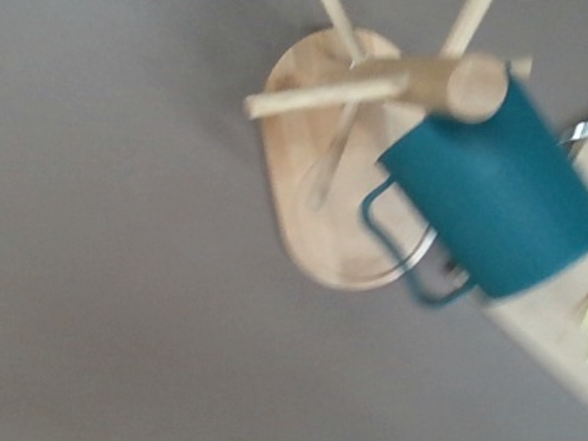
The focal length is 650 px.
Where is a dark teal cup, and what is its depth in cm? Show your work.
Location: (503, 197)
Edge pixels: (421, 124), (531, 286)
Size in the image = √((531 − 421)² + (286 − 124)²) = 196 px
True size ≈ 9.6 cm
Depth = focal length × true size / size in the image = 650 × 9.6 / 196 = 31.8 cm
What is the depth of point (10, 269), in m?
0.547
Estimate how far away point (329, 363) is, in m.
0.597
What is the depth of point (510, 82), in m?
0.282
